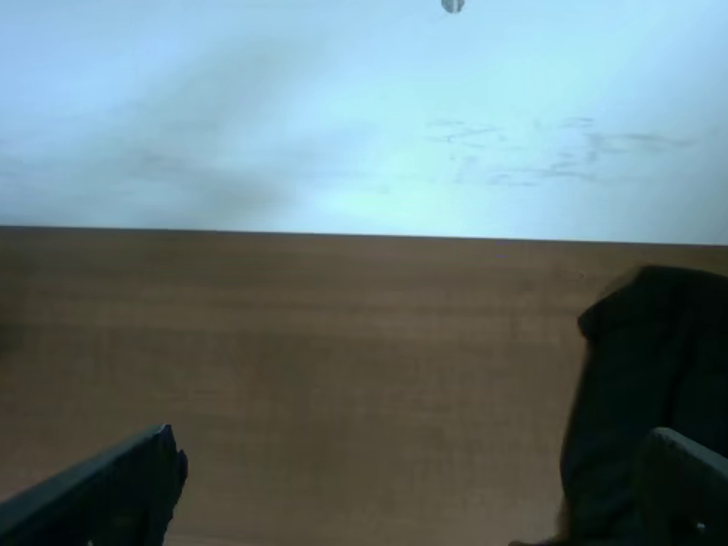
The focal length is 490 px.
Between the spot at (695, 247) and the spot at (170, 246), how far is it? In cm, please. Just about 72.0 centimetres.
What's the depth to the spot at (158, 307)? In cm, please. Maybe 66.7 centimetres.
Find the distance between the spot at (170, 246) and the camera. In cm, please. Close to 71.6 centimetres.
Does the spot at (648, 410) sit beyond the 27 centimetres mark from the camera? yes
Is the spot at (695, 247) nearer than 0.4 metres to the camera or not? no
